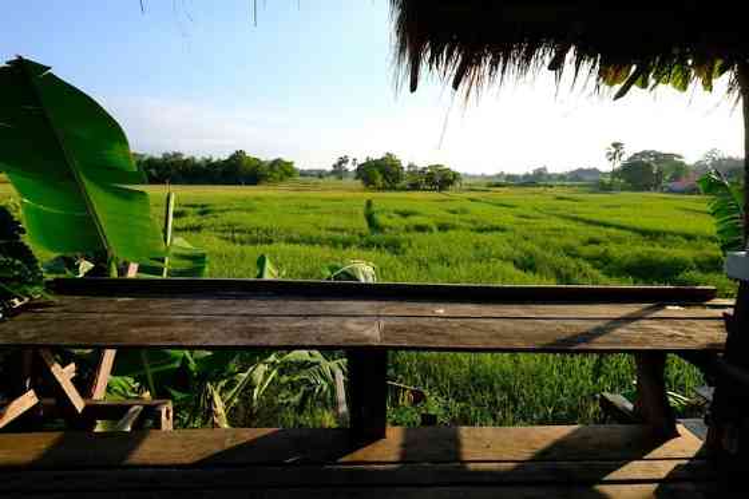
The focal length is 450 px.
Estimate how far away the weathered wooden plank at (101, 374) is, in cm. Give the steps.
Edges: (109, 348), (96, 400)
Real span ≈ 19.5 cm
Span in the image = sqrt((109 - 96)^2 + (400 - 348)^2) = 54 px
Distance from the camera = focal length * real span / span in the image = 450 * 19.5 / 54 = 162.5 cm
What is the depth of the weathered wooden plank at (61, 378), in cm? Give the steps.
Edges: (45, 349), (81, 414)
Real span ≈ 23.7 cm
Span in the image = sqrt((81 - 45)^2 + (414 - 349)^2) = 74 px
Distance from the camera = focal length * real span / span in the image = 450 * 23.7 / 74 = 144.1 cm
